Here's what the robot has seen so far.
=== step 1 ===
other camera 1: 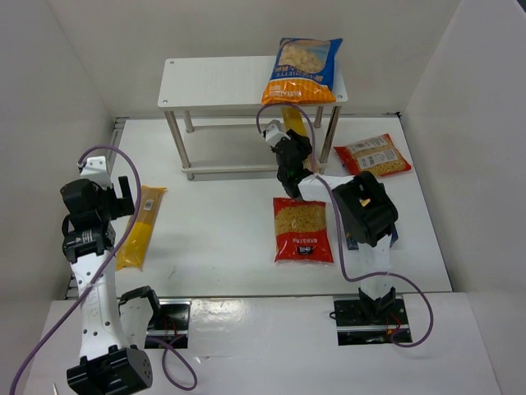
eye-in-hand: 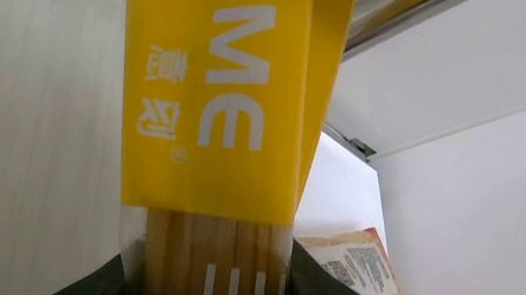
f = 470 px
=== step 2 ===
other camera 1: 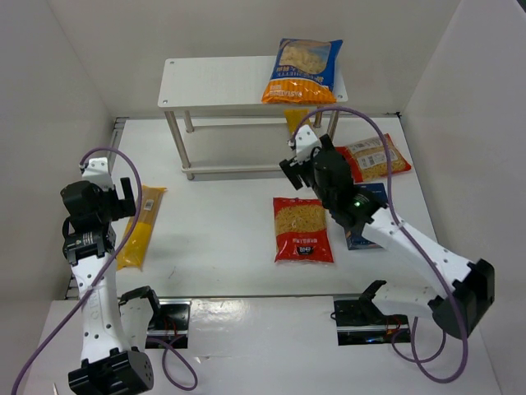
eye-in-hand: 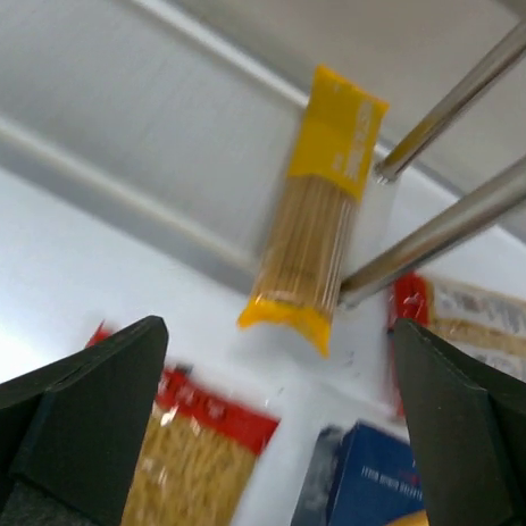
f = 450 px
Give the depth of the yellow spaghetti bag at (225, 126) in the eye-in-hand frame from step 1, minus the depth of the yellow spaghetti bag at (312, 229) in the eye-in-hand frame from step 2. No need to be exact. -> -28 cm.
